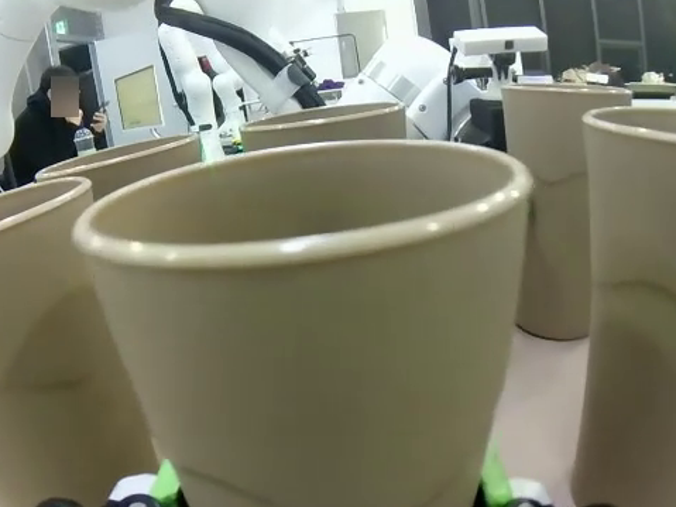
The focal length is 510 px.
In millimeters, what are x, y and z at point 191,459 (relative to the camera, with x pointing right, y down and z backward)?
(-23, 32, -72)

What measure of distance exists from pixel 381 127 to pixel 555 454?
0.18m

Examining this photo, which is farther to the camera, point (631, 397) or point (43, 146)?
point (43, 146)

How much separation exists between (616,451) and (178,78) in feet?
7.28

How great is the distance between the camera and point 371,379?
0.197ft

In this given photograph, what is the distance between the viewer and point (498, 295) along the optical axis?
6.6 centimetres

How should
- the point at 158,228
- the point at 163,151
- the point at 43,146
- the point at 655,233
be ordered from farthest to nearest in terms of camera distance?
the point at 43,146, the point at 163,151, the point at 655,233, the point at 158,228

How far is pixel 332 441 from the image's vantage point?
0.208 ft

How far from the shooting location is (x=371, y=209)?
0.378 feet

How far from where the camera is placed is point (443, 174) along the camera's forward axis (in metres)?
0.10

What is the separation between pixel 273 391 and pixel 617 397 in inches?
5.72

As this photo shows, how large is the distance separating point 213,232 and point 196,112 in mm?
2210

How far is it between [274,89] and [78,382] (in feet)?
1.38

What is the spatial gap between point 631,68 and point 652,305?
6.31m

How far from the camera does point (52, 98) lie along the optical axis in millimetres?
2449

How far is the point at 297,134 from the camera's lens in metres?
0.22

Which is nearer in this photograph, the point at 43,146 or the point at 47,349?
the point at 47,349

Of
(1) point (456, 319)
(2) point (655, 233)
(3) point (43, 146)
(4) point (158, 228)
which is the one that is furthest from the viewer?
(3) point (43, 146)

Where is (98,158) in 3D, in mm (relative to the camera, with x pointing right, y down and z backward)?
(-138, -56, -268)

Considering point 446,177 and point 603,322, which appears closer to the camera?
point 446,177

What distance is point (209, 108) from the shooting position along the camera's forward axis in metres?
2.16

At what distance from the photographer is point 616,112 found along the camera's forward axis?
0.553 feet

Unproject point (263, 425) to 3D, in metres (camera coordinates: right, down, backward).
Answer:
(-0.010, 0.022, -0.062)
